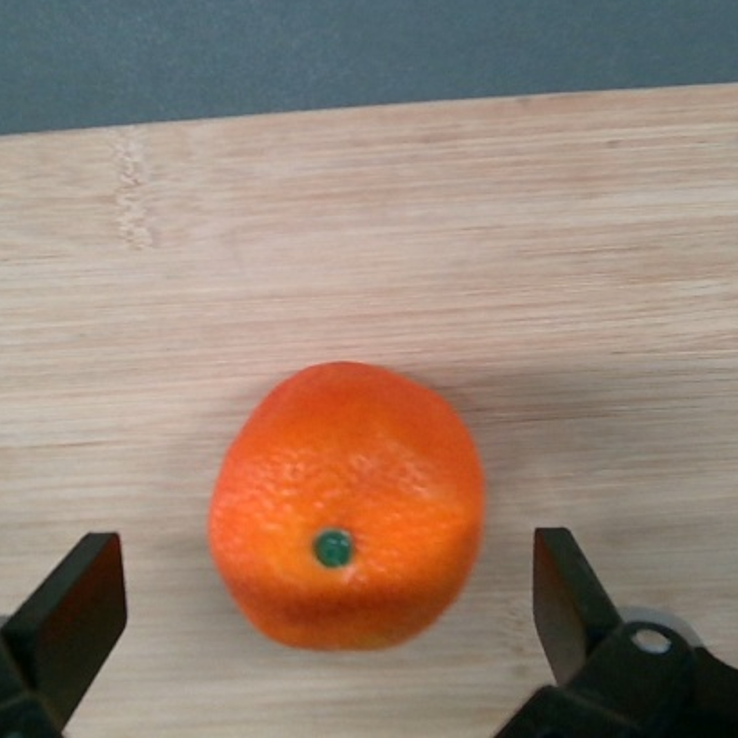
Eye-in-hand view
The orange located at (347, 506) within 5 cm of the fingers' ends?

yes

How far the fingers are from the wooden board located at (660, 269)? [cm]

approx. 12.1 cm

